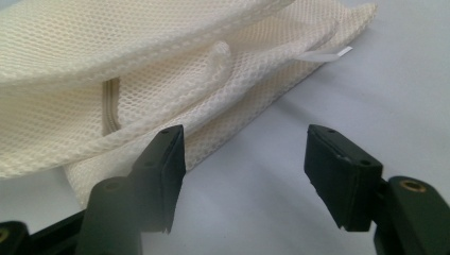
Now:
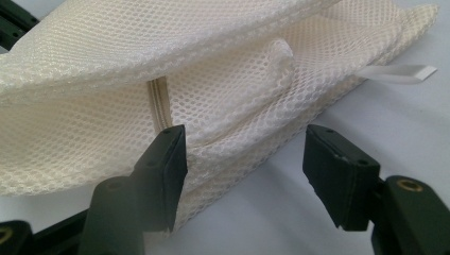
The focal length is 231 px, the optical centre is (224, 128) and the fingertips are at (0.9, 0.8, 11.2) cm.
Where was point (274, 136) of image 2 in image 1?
[228, 120]
